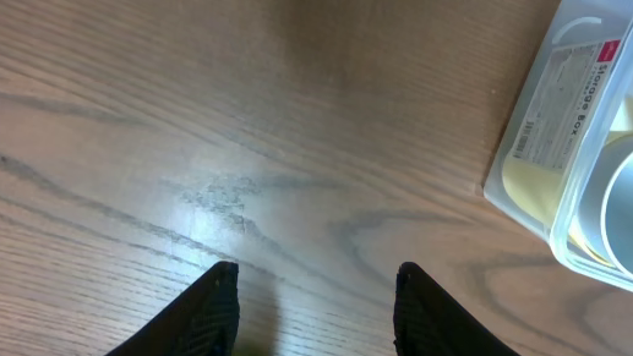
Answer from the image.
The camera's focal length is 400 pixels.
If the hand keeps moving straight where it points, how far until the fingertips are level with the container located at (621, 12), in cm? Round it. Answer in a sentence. The forward distance from the fingertips along the gripper's axis to the container located at (621, 12) is 14cm.
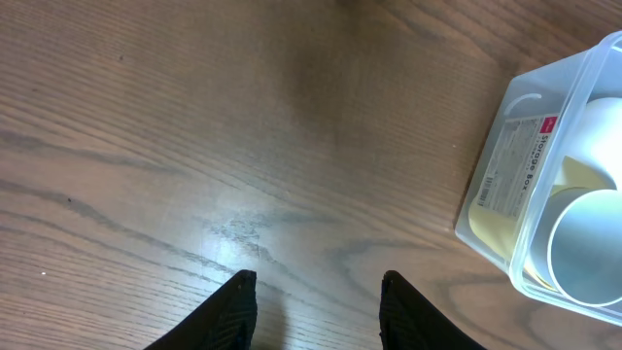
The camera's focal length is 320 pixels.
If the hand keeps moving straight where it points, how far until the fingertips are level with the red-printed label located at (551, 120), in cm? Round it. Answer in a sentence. The forward distance from the fingertips along the gripper's axis to the red-printed label located at (551, 120) is 13cm.
